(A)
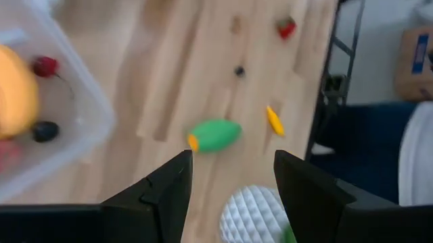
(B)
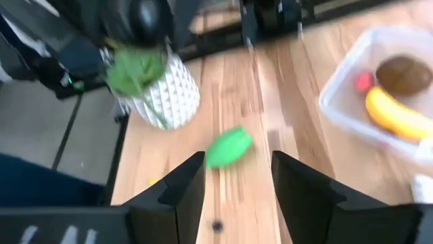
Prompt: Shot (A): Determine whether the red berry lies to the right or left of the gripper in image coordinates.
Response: Left.

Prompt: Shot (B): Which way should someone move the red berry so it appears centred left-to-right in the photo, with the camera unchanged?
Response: Left.

